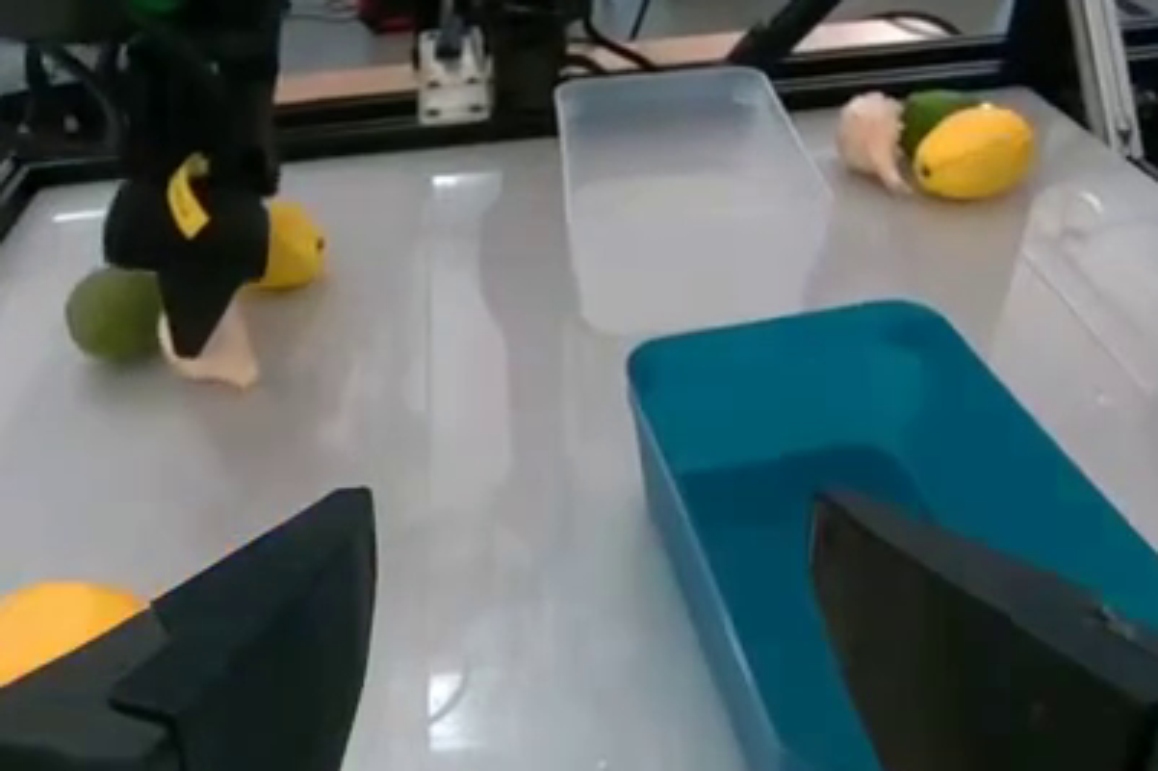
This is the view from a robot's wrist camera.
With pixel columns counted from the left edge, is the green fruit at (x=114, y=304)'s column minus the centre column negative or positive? negative
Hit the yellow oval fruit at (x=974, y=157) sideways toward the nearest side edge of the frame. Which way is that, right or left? right
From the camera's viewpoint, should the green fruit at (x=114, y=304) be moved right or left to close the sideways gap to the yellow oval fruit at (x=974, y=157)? right
